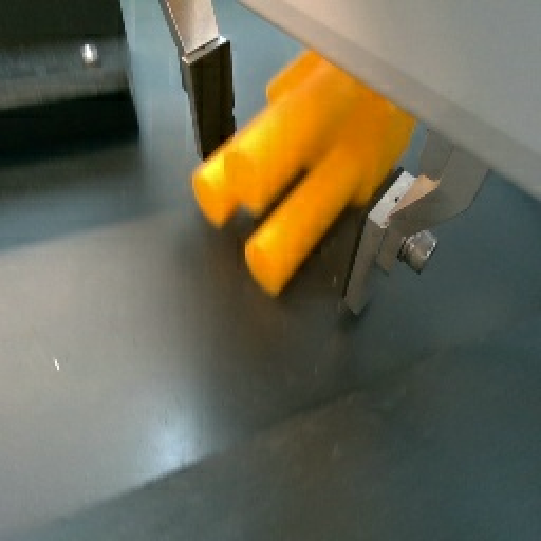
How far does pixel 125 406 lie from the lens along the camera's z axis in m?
0.11

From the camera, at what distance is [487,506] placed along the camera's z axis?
6.7cm

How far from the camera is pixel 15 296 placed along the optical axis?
131 mm

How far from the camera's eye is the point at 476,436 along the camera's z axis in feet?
0.27

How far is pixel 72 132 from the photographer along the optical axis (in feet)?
0.55

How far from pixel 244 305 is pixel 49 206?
0.10 m

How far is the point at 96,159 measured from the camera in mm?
172

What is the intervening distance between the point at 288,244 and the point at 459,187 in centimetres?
5.8

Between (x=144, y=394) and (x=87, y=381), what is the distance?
2.1cm

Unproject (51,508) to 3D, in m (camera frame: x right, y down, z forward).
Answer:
(-0.064, 0.054, 0.098)

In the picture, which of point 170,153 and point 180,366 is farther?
point 170,153

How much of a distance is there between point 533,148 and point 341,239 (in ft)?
0.32

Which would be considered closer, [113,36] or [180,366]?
[180,366]

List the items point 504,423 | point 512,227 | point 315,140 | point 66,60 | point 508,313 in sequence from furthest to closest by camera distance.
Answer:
point 66,60, point 512,227, point 508,313, point 315,140, point 504,423

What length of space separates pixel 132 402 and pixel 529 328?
145 mm

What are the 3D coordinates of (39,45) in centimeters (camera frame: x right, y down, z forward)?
(-14.2, -10.7, 20.7)

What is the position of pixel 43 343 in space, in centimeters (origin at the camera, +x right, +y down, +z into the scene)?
(-8.3, 2.0, 12.2)

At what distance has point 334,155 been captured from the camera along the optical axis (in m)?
0.14

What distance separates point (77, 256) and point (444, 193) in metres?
0.14

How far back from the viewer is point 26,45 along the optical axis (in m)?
0.20

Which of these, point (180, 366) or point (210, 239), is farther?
point (210, 239)

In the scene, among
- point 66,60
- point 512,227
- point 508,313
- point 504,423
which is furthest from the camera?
point 66,60

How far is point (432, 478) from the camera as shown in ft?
0.25
